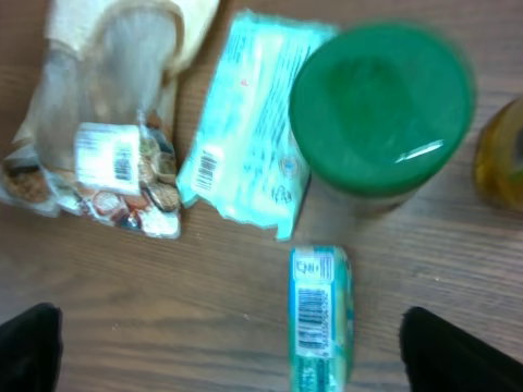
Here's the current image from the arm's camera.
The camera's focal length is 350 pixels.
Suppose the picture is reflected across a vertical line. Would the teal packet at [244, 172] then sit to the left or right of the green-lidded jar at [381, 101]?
Right.
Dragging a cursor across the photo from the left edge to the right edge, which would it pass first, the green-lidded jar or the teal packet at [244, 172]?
The teal packet.
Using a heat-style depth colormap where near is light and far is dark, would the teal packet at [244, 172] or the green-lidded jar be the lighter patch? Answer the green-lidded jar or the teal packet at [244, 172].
The green-lidded jar.
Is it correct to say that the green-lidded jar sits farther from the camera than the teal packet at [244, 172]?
No.
